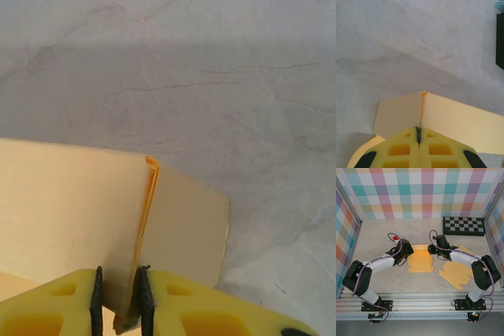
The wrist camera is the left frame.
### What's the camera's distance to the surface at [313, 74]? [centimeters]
18.5 centimeters

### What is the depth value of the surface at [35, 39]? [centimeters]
24.2 centimeters

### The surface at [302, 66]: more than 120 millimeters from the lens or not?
Yes

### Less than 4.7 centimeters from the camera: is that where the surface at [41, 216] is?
No

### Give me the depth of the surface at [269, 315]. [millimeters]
71 millimeters

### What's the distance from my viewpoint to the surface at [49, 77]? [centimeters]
23.3 centimeters

